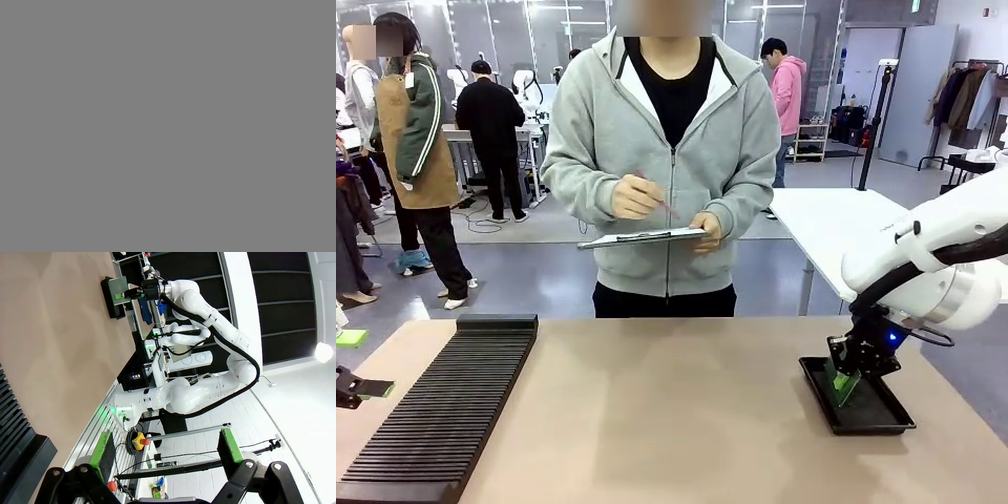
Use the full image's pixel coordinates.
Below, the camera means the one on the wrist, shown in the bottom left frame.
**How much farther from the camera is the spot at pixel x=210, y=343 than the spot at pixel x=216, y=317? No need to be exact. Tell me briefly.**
Approximately 4.2 metres.

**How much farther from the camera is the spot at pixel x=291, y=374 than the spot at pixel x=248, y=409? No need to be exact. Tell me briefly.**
Approximately 0.7 metres.

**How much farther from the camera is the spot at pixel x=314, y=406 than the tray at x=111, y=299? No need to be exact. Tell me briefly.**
Approximately 2.3 metres.

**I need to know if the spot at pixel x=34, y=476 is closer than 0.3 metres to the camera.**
yes

